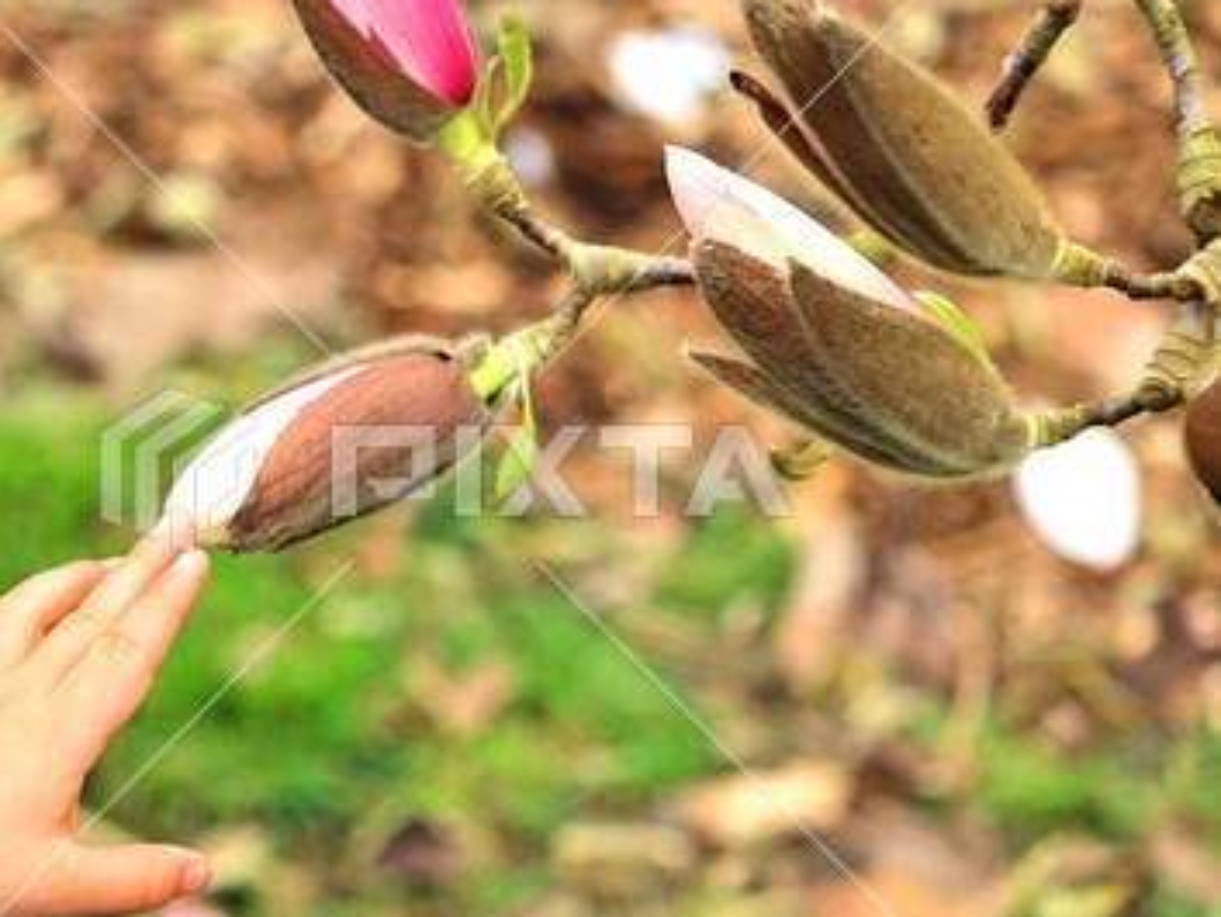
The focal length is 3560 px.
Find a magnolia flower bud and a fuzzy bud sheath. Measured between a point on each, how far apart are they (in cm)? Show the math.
Magnolia flower bud: at (838, 337), depth ≈ 72.0 cm
Fuzzy bud sheath: at (897, 143), depth ≈ 71.3 cm
Offset in the image plane ≈ 4.0 cm
Depth offset = 72.0 − 71.3 = 0.7 cm
Distance = √(offset in the image plane² + depth offset²) = √(4.0² + 0.7²) = 4.1 cm
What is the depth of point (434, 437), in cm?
79.0
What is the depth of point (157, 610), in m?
0.878
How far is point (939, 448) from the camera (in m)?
0.751
